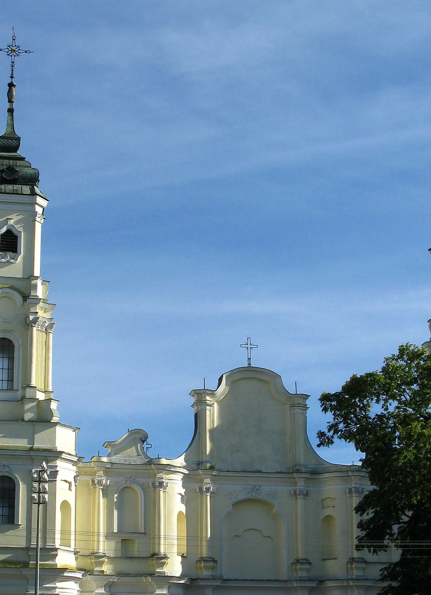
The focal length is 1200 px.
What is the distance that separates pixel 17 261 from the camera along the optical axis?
52116mm

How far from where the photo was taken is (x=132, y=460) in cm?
5219

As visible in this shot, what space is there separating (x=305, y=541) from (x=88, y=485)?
10.0 metres

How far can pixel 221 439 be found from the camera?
177 feet

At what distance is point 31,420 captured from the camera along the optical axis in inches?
1935

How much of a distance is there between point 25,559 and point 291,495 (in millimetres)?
12793

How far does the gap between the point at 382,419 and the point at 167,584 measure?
14455mm

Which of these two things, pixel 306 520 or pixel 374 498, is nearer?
pixel 374 498

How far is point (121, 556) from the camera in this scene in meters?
50.9

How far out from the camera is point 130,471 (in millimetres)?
51906

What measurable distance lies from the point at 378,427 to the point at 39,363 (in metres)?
16.7

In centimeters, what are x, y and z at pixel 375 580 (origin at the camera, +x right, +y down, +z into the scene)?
(680, 1199, 5056)

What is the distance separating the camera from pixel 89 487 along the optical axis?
51.5 m

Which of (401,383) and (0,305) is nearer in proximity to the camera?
(401,383)

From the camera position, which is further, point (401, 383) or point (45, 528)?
point (45, 528)

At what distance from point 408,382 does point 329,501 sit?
14.7 meters

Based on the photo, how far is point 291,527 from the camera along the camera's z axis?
175 ft

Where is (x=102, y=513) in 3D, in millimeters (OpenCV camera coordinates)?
(-4853, 9254, 51268)

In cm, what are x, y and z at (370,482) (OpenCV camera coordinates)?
(544, 650, 4185)

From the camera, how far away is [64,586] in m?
47.4

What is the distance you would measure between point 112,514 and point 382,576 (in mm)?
14221
